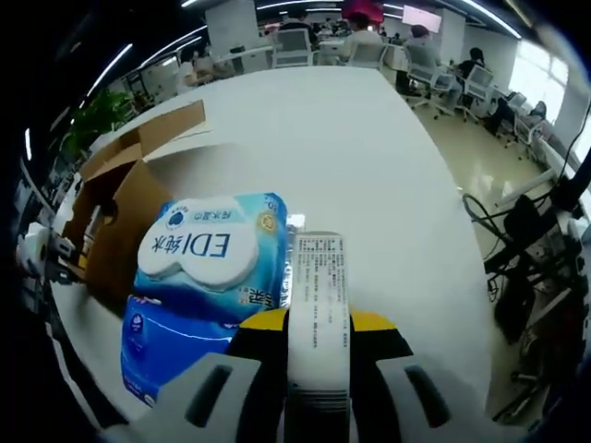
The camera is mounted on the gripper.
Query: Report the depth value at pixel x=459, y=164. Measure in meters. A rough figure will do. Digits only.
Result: 1.38
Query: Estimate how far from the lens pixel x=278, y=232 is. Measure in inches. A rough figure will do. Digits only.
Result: 6
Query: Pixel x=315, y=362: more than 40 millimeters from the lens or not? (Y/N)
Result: Y
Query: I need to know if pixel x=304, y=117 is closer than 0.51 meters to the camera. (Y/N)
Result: Y
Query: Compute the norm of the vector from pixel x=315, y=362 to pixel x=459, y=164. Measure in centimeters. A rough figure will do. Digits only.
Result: 205
